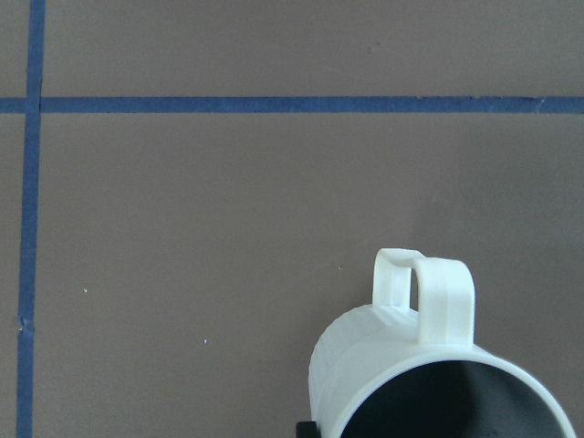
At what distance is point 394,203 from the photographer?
0.251 metres

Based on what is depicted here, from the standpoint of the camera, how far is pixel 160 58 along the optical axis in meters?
0.261

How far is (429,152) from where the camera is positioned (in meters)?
0.251

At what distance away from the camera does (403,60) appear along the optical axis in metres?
0.253

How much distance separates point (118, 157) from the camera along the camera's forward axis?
260 mm

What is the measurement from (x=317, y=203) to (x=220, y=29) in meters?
0.122

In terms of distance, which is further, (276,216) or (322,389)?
(276,216)

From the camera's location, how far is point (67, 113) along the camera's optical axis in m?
0.262

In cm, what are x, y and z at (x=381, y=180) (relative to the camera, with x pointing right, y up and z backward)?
(5.3, 2.5, -25.2)

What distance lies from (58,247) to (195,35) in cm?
15.5

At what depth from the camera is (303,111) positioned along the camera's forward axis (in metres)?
0.255

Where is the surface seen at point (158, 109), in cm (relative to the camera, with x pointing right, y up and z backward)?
(-8.2, 6.8, -26.0)

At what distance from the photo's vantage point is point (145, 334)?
0.257 m

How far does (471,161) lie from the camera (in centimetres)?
25.0

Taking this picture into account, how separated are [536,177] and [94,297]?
0.895 ft

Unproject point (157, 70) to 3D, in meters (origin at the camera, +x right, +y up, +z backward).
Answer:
(-0.083, 0.093, -0.261)

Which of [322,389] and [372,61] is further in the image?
[372,61]

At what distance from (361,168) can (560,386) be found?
17.1 centimetres

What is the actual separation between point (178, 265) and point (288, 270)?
0.067 m

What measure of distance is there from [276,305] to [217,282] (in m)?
0.038
